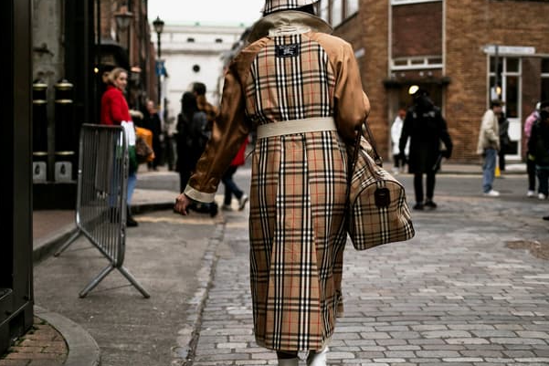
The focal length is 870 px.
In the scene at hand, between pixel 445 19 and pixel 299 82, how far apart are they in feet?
103

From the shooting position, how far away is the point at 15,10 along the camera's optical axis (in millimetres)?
4216

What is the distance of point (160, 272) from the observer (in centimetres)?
775

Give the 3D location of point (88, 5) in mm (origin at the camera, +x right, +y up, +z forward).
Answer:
(-2554, 2429, 12088)

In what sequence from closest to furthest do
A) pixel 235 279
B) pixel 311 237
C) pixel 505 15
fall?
pixel 311 237, pixel 235 279, pixel 505 15

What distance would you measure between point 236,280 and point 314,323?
4104mm

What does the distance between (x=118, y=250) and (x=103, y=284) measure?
0.62 metres

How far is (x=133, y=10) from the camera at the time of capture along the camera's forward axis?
43.4m

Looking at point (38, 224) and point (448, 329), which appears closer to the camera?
point (448, 329)

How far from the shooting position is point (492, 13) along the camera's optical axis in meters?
33.9

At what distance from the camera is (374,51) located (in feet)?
115

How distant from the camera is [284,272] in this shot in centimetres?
355

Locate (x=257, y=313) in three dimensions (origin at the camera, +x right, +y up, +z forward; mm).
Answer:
(-75, -563, 3743)

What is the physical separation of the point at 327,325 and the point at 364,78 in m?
32.5

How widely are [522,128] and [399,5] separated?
6926 mm

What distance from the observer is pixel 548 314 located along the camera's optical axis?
603 cm

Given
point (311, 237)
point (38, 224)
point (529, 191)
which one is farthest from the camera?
point (529, 191)

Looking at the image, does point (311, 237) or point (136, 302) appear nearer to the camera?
point (311, 237)

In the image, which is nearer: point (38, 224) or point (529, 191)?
point (38, 224)

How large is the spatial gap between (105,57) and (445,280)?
22494mm

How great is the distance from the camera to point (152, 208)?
13023 millimetres

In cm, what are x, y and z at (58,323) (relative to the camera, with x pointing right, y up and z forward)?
(-115, -75, 467)

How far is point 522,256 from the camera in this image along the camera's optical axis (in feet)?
29.0
